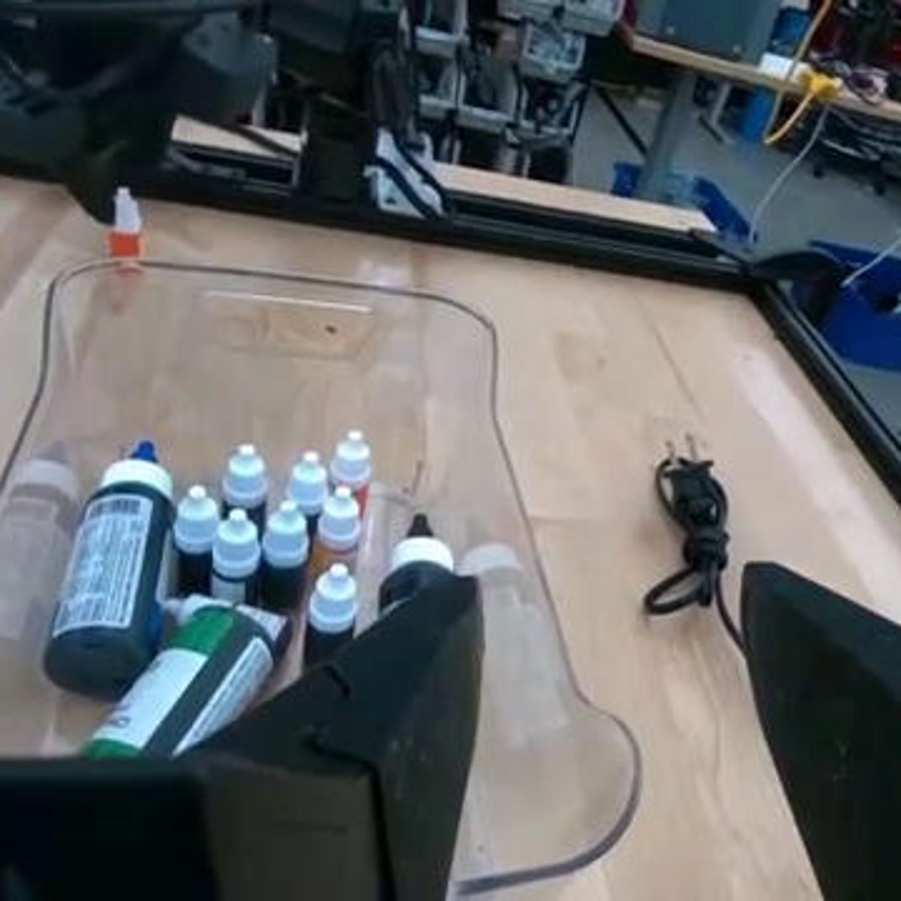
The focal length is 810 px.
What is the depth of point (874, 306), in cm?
269.3
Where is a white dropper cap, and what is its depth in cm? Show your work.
Pixel: (336, 604)
Edge pixels: (332, 564), (332, 631)
Apparent span = 631 - 564 = 67 px
True span ≈ 2.5 cm
Depth = focal length · true span / apparent span = 810 · 2.5 / 67 = 30.2 cm
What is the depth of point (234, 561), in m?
0.306
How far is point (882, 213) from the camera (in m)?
3.765
